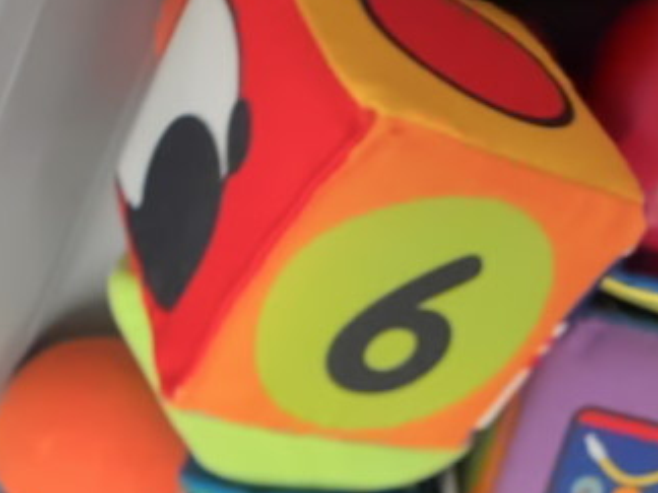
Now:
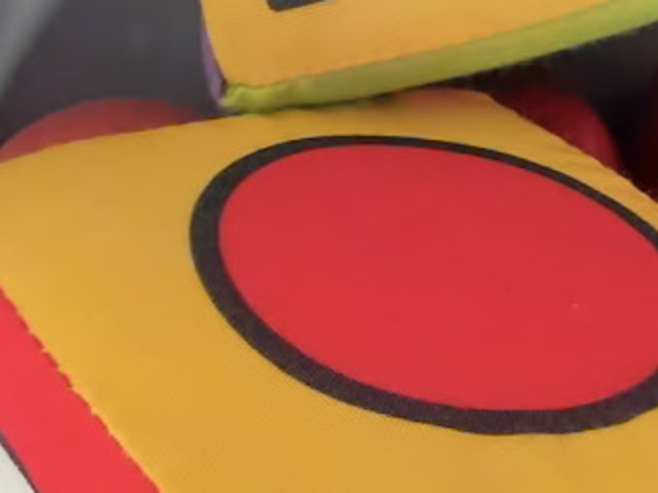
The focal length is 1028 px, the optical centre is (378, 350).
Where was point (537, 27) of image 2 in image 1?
out of view
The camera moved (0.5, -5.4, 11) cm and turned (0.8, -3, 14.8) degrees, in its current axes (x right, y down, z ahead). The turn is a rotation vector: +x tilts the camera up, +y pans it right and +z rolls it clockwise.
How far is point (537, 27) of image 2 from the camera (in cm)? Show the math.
Same point in image 1: out of view, so can't triangulate
Depth by eye ≈ 11.7 cm
